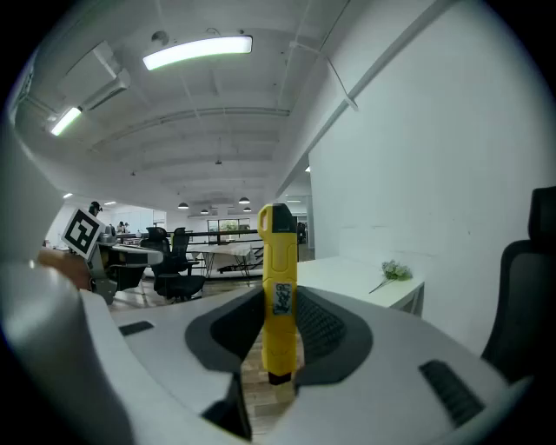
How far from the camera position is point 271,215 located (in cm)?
11.3

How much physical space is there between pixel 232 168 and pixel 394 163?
577.4 cm

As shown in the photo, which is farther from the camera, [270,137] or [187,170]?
[187,170]

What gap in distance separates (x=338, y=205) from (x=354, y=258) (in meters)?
0.54

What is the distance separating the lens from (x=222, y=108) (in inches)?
77.19

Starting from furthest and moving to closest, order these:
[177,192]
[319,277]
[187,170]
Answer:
[177,192] → [187,170] → [319,277]

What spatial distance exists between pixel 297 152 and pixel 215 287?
9.628 feet

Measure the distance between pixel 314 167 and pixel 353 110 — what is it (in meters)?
0.90

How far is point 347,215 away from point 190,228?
7240mm

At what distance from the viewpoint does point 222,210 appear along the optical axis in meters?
6.22

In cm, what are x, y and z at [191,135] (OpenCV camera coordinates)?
(-254.4, -249.8, 291.5)

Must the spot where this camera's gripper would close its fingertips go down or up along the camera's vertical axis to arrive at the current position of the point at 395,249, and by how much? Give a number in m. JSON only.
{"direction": "down", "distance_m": 0.115}

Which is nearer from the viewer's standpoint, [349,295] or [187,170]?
[349,295]

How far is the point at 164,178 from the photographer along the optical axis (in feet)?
16.25

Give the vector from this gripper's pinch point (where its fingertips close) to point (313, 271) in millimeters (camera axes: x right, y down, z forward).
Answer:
(242, 302, 790)

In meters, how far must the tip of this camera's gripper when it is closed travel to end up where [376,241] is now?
1.00

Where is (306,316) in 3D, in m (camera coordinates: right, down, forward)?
(0.019, 0.070, 0.084)

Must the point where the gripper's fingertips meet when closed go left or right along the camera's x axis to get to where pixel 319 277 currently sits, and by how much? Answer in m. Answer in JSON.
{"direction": "right", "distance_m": 0.253}

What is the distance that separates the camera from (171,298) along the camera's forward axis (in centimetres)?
117.9

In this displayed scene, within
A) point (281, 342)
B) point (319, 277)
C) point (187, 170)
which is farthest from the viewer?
point (187, 170)

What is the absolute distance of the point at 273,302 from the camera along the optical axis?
98mm

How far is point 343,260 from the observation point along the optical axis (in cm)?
108.2

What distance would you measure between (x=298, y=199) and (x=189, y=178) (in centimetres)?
528.4

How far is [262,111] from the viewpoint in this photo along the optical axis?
224.4cm

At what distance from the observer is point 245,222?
6.45 metres

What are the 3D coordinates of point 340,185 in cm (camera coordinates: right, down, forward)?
(58.9, -35.8, 118.6)

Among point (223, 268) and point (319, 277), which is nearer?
point (319, 277)
